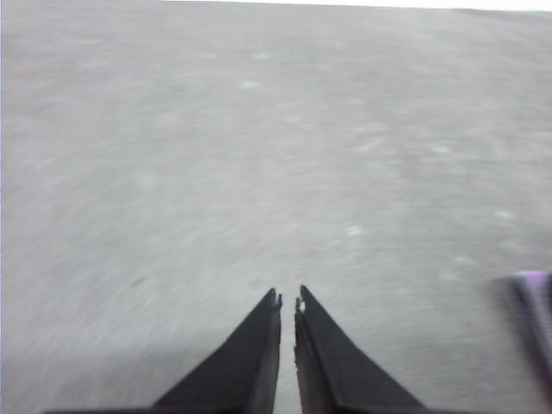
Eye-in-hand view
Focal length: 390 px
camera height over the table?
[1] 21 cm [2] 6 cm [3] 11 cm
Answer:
1
